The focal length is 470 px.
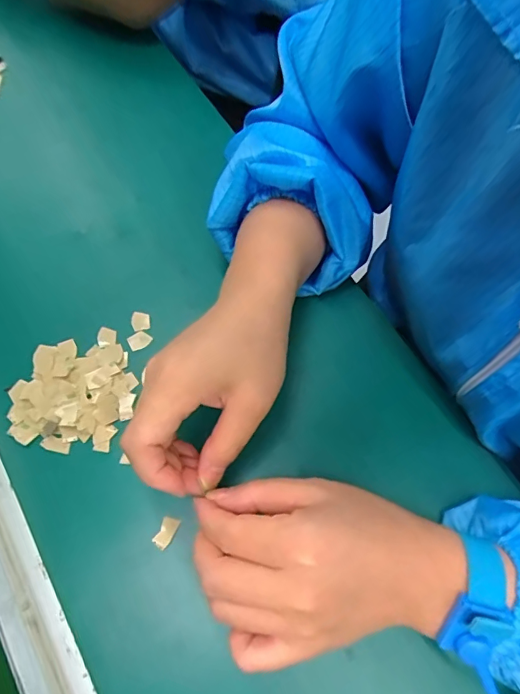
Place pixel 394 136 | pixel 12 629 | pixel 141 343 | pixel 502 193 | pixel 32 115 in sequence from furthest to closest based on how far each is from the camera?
pixel 32 115 → pixel 141 343 → pixel 394 136 → pixel 12 629 → pixel 502 193

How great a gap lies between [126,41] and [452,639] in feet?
1.980

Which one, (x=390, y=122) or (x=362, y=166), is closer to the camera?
(x=390, y=122)

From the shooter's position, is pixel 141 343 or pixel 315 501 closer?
pixel 315 501

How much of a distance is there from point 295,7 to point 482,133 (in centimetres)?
41.9

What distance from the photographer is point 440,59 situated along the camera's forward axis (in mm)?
240

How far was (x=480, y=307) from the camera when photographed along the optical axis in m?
0.279

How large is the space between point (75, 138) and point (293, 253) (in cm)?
31.2

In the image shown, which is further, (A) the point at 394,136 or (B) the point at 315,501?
(A) the point at 394,136

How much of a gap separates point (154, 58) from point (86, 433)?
44.4 cm

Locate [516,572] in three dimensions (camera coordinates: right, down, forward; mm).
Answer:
(134, 118, 243)

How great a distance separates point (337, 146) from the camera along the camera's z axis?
336mm

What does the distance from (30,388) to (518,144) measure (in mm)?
344

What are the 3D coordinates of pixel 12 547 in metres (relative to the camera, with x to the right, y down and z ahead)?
(-0.162, 0.131, 0.305)

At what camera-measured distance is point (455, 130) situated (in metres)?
0.258

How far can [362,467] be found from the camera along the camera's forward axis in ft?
1.177

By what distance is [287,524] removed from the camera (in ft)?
0.749

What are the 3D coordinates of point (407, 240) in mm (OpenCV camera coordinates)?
(102, -74, 322)

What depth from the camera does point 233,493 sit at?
0.269 meters

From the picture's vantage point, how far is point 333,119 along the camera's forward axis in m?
0.316

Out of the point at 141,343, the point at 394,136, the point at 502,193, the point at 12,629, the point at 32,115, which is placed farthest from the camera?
the point at 32,115

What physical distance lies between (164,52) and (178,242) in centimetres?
24.0

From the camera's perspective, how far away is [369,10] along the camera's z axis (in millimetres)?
268
